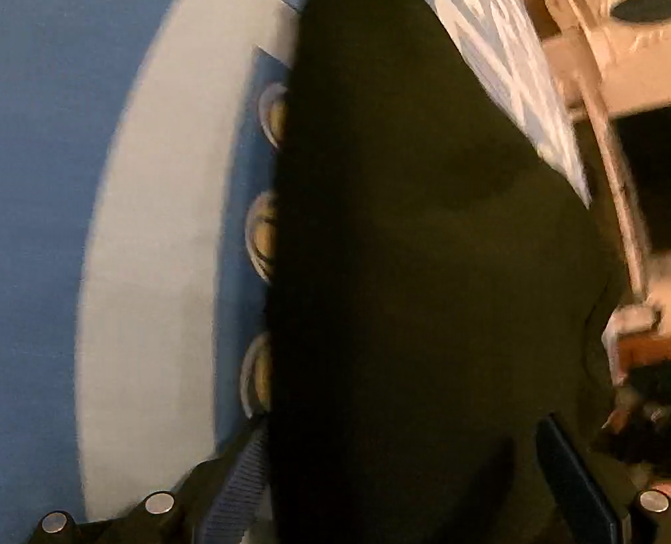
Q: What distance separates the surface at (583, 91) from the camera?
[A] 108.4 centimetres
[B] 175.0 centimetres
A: [B]
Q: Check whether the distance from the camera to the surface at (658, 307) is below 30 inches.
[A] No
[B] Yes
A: [A]
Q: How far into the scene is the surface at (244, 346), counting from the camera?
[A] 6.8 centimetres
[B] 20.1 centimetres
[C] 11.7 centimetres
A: [C]
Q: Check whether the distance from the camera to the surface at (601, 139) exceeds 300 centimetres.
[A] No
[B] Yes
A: [A]
